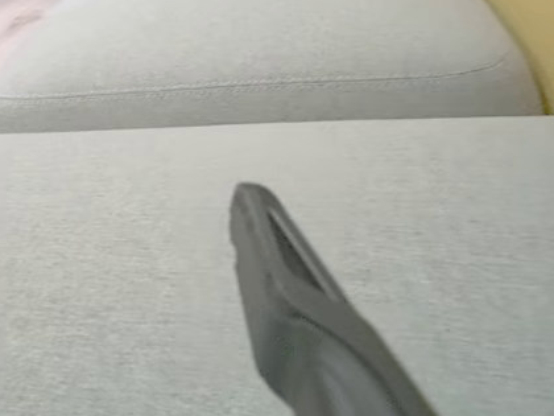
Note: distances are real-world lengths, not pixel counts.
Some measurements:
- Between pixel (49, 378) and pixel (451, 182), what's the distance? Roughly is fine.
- 23 cm
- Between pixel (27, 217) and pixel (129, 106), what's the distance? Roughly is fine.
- 29 cm
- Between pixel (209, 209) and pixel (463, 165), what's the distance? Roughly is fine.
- 14 cm
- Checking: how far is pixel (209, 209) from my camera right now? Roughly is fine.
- 35 cm
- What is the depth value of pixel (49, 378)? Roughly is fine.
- 25 cm
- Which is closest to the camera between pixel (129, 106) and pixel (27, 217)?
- Pixel (27, 217)
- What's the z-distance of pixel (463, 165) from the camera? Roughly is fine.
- 39 cm
